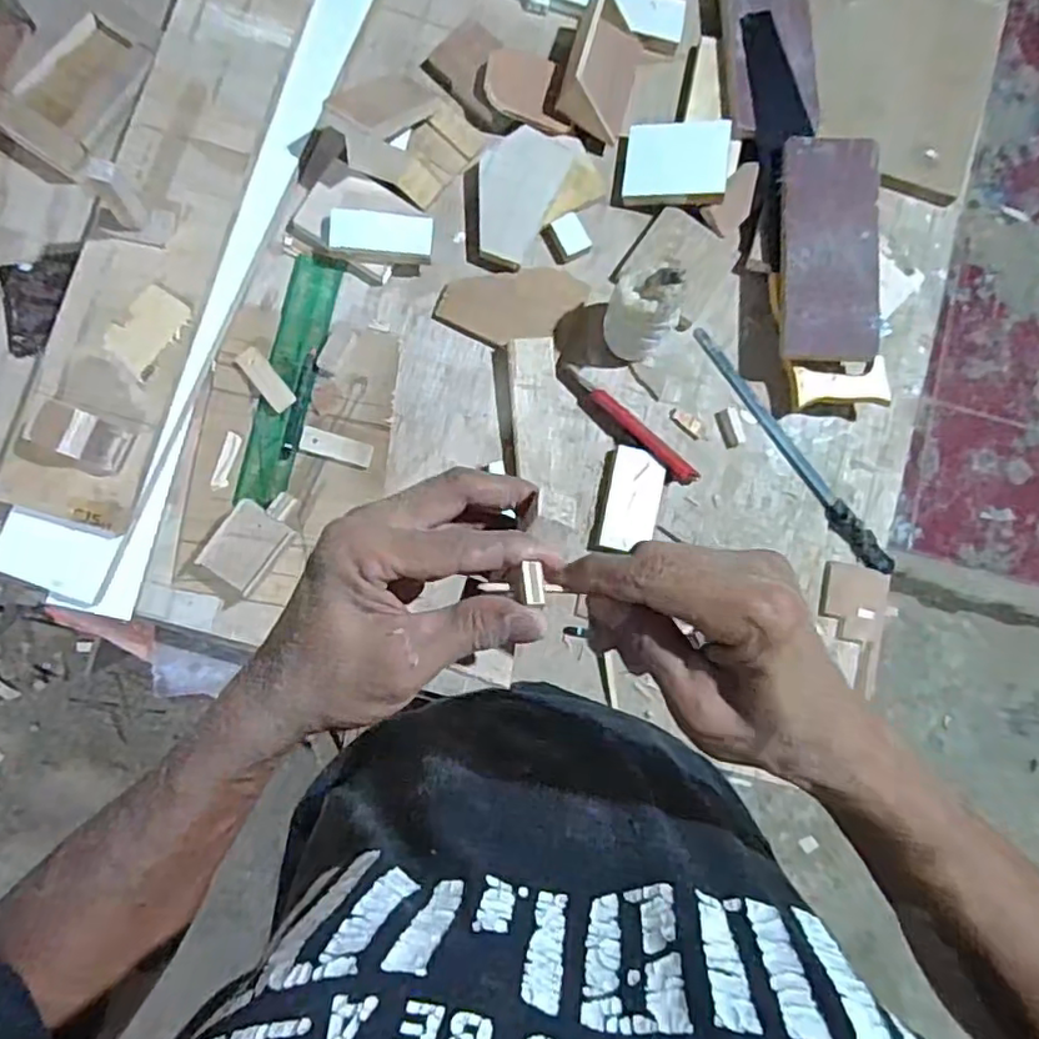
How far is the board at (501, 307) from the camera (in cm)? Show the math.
Edges: (432, 318), (588, 297)
Actual size parallel to the image plane ≈ 15.8 cm
Apparent size = √((588 - 432)² + (318 - 297)²) = 157 px
Focal length ≈ 710 px
Distance from the camera = focal length × actual size / apparent size = 710 × 15.8 / 157 = 71.5 cm
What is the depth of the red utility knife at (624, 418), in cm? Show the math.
Edges: (566, 370), (694, 482)
Actual size parallel to the image plane ≈ 17.2 cm
Apparent size = √((694 - 566)² + (482 - 370)²) = 170 px
Distance from the camera = focal length × actual size / apparent size = 710 × 17.2 / 170 = 71.8 cm
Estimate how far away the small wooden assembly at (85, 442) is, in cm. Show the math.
Edges: (26, 426), (125, 461)
Actual size parallel to the image plane ≈ 9.0 cm
Apparent size = √((125 - 26)² + (461 - 426)²) = 105 px
Distance from the camera = focal length × actual size / apparent size = 710 × 9.0 / 105 = 60.9 cm
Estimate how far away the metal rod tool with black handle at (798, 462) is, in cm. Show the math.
Edges: (695, 339), (891, 575)
Actual size parallel to the image plane ≈ 31.7 cm
Apparent size = √((891 - 695)² + (575 - 339)²) = 307 px
Distance from the camera = focal length × actual size / apparent size = 710 × 31.7 / 307 = 73.3 cm
